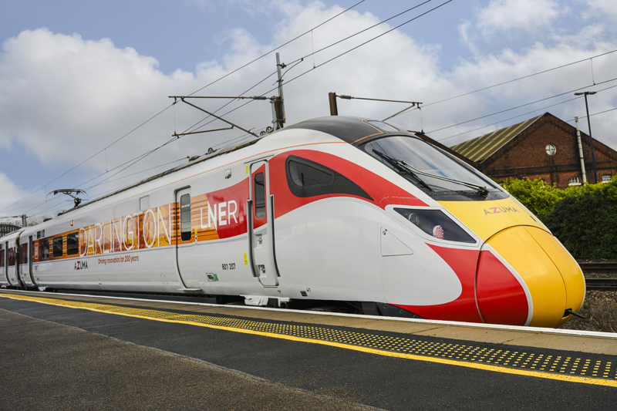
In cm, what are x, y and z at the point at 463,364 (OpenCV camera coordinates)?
(115, 118, 360)

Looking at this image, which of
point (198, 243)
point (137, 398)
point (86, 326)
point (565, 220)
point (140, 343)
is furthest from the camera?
point (565, 220)

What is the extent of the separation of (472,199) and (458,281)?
3.93 feet

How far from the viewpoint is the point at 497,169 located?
4009cm

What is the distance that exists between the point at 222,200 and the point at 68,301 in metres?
5.34

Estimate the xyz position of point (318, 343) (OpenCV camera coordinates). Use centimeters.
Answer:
(10, 132, 465)

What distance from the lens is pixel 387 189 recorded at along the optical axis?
6.03 meters

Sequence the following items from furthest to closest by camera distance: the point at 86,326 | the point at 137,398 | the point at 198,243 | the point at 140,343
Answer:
the point at 198,243 → the point at 86,326 → the point at 140,343 → the point at 137,398

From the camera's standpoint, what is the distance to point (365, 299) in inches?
241

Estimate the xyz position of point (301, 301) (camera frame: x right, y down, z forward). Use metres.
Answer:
(-0.10, 1.46, 7.40)

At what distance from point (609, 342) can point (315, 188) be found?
3964mm

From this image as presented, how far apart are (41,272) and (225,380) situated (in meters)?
18.2

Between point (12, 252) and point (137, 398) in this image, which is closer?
point (137, 398)

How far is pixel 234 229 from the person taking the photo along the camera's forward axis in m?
8.14

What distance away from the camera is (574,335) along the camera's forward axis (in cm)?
418

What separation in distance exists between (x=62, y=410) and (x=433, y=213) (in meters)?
4.12

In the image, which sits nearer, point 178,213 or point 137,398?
point 137,398

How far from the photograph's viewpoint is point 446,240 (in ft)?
17.7

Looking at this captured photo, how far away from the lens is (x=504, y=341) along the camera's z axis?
4.17 m

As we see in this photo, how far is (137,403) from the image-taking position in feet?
10.7

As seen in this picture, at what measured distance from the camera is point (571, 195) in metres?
21.3

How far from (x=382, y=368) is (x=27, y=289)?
77.4 feet

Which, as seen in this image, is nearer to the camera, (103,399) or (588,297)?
(103,399)
